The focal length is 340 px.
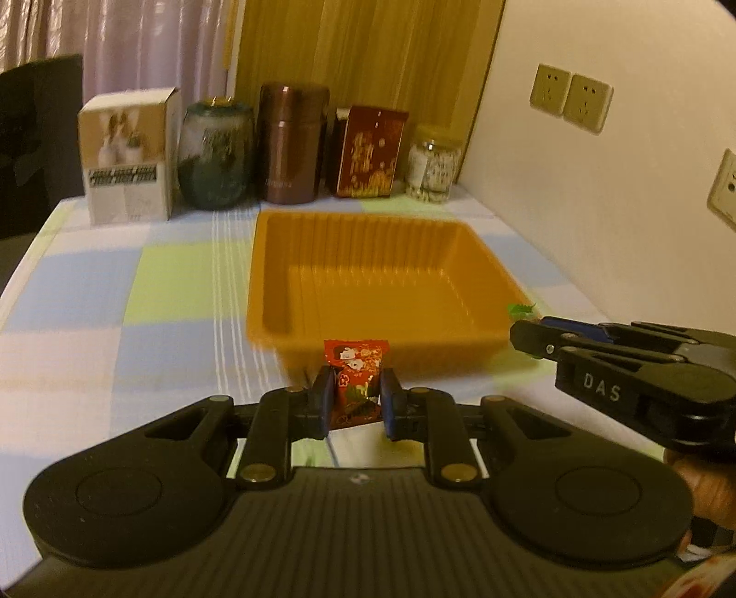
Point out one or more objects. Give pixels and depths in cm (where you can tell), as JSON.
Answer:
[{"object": "white carton", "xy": [126, 156], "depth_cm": 35.7}, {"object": "red box", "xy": [368, 153], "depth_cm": 53.7}, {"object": "dark green jar", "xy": [215, 156], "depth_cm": 43.5}, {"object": "clear jar", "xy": [432, 166]}, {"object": "brown flask", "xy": [289, 142], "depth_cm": 47.5}, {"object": "red candy packet", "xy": [356, 368], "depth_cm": 14.8}]

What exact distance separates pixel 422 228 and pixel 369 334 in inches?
6.32

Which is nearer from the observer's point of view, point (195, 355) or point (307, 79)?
point (195, 355)

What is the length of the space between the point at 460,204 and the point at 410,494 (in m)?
0.672

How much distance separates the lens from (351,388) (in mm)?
143

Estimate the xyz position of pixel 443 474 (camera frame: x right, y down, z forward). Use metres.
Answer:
(0.016, 0.036, 0.060)

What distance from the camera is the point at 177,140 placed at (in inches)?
17.05

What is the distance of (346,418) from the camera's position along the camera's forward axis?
0.457 feet

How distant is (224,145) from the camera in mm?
431

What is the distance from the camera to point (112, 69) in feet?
2.749

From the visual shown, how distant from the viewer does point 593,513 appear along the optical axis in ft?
0.132

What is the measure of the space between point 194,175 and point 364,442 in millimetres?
425

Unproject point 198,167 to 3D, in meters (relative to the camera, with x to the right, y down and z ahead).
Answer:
(-0.234, -0.180, 0.437)

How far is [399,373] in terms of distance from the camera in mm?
309

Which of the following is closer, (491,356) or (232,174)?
(491,356)

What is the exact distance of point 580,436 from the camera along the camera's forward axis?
0.064 metres

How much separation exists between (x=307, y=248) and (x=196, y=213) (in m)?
0.212

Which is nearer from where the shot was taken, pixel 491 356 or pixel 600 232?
pixel 491 356
